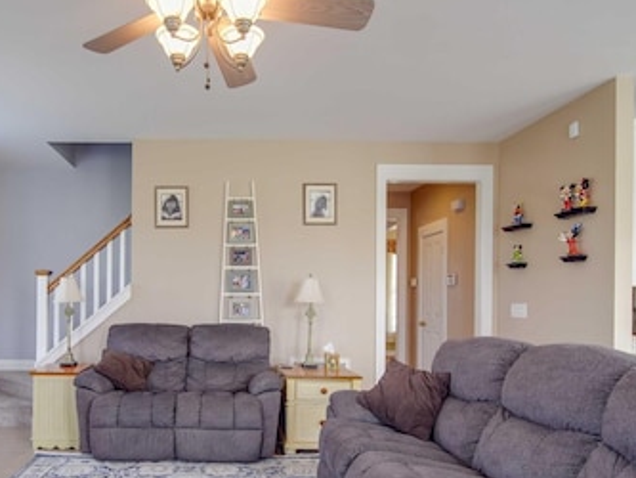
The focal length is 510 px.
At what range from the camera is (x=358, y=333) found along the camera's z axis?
496 centimetres

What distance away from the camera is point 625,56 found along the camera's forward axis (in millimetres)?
3658

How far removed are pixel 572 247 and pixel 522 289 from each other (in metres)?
0.75

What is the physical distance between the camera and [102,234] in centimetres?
577

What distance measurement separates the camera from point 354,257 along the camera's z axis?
5029mm

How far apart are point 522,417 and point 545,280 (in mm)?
2422

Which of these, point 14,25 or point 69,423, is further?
point 69,423

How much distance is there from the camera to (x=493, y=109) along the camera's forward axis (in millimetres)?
4502

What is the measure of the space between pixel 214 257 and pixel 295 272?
78 centimetres

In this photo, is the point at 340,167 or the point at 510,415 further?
the point at 340,167

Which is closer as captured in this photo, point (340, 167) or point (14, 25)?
point (14, 25)

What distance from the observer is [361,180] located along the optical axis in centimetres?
515

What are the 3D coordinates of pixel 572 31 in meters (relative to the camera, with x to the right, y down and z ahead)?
(1.32, -1.09, 3.30)

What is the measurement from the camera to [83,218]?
5686 millimetres

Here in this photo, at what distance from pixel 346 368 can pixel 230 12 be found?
12.0 ft

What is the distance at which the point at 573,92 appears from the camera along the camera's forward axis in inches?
167

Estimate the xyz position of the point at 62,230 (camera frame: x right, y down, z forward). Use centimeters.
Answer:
(-301, -10, 559)

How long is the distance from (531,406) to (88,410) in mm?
2796

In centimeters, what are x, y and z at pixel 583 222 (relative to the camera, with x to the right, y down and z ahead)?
(183, -7, 418)

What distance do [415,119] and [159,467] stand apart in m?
3.43

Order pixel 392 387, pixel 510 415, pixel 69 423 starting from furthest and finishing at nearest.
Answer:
1. pixel 69 423
2. pixel 392 387
3. pixel 510 415

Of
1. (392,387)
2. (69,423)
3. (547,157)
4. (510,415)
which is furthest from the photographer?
(547,157)

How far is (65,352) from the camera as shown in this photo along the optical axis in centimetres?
430
